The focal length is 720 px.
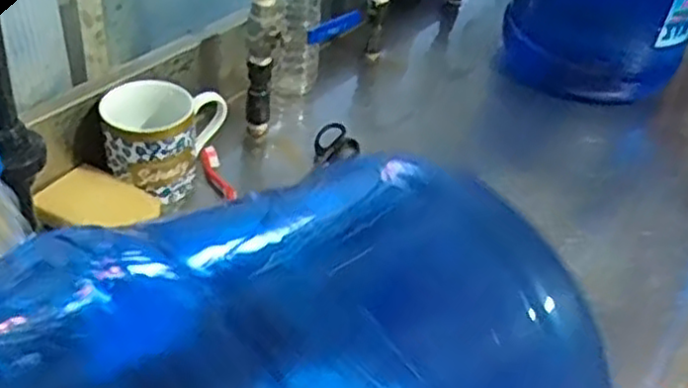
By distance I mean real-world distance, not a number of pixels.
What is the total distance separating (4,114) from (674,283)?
2.156 ft

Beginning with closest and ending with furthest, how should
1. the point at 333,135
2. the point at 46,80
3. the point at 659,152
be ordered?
the point at 46,80
the point at 333,135
the point at 659,152

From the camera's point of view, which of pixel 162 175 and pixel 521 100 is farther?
pixel 521 100

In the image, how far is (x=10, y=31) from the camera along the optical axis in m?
0.639

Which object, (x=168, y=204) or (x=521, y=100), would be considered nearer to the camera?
(x=168, y=204)

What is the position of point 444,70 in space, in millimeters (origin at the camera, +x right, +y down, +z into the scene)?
(174, -214, 1260)

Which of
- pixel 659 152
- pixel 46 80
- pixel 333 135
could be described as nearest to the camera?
pixel 46 80

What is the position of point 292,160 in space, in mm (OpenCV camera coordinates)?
(-60, -38, 831)

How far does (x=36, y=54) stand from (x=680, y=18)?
765 mm

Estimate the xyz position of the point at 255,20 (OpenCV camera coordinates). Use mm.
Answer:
(-94, -184, 767)

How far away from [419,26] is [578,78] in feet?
1.037

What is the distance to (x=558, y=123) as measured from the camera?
38.79 inches

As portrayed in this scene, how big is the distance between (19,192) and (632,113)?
78.0cm

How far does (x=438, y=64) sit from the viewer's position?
1.253 m

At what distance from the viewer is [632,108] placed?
0.988 metres

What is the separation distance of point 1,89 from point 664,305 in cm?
64.2

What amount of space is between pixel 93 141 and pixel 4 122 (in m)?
0.175

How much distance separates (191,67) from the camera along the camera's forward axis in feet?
2.697

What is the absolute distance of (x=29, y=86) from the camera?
67.5cm

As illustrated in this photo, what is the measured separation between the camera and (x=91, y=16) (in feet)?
2.595

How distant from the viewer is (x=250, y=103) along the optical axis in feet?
2.767

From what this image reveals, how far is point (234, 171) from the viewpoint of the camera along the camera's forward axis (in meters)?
0.893

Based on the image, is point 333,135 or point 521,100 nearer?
point 333,135
